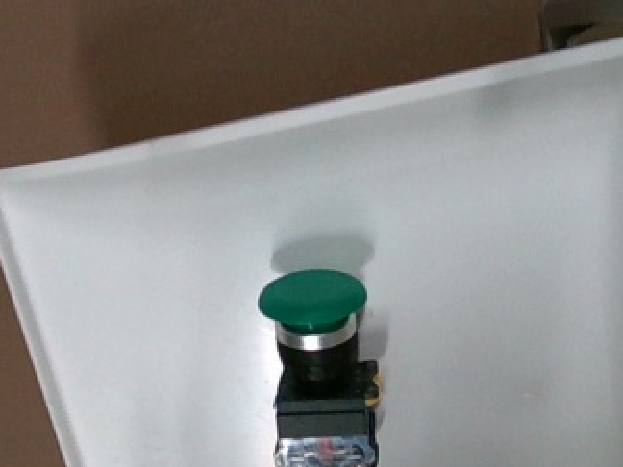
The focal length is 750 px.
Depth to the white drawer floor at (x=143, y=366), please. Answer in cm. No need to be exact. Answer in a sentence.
Looking through the camera, the white drawer floor at (x=143, y=366) is about 30 cm away.
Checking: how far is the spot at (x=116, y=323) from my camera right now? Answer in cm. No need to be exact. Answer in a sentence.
Relative to the camera, the spot at (x=116, y=323) sits at a depth of 29 cm.
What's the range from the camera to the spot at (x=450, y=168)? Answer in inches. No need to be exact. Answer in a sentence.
Along the camera's viewing axis, the spot at (x=450, y=168) is 11 in out.
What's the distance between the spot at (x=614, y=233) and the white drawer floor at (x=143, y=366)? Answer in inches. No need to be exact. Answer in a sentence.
The distance from the spot at (x=614, y=233) to the white drawer floor at (x=143, y=366) is 7 in.
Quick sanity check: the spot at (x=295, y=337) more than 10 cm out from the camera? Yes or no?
Yes.
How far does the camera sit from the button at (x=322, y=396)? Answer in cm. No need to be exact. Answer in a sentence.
The estimated depth of the button at (x=322, y=396) from the camera is 27 cm.
